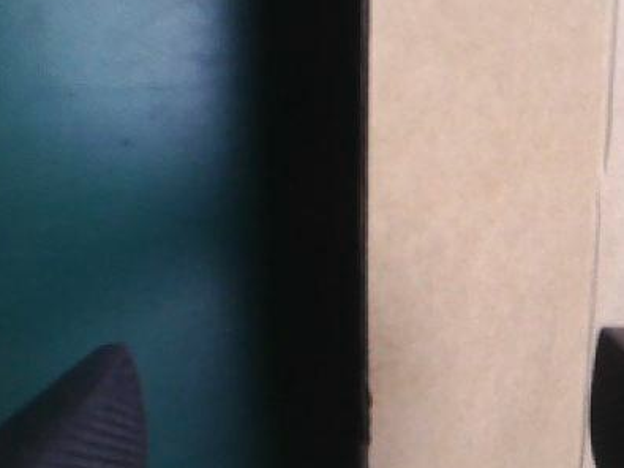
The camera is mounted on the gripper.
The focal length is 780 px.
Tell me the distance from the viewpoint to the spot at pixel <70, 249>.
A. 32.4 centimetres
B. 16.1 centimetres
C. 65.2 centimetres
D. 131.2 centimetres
B

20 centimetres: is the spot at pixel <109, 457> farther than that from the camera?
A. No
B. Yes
A

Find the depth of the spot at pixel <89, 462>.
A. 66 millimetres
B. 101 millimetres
B

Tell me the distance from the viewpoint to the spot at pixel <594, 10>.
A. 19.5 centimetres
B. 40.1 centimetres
A

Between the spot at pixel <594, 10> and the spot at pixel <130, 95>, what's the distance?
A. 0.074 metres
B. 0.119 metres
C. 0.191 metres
B

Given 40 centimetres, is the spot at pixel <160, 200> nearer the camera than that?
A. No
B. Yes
B

